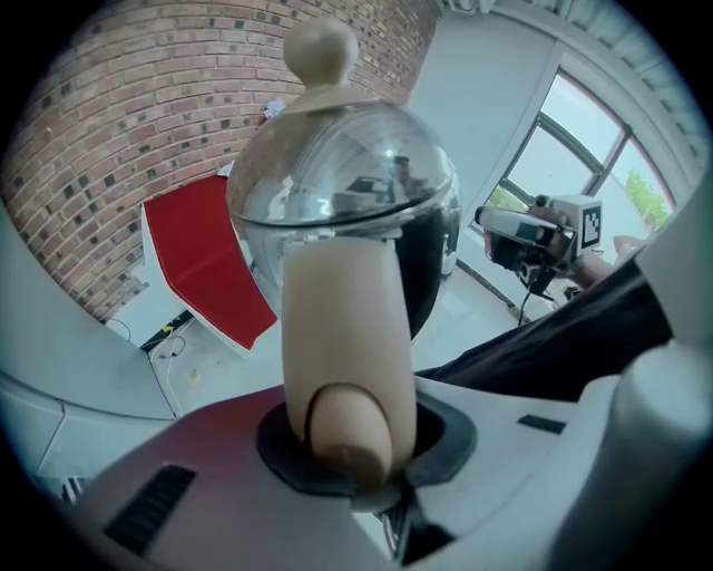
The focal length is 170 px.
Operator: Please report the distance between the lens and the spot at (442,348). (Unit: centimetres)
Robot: 124.4cm
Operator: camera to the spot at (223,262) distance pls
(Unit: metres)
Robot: 0.344m
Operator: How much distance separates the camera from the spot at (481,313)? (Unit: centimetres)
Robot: 151.6cm
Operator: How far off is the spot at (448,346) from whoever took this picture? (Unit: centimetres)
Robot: 126.3cm
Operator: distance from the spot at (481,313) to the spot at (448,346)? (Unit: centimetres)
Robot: 62.9cm
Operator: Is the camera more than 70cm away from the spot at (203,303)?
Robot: No
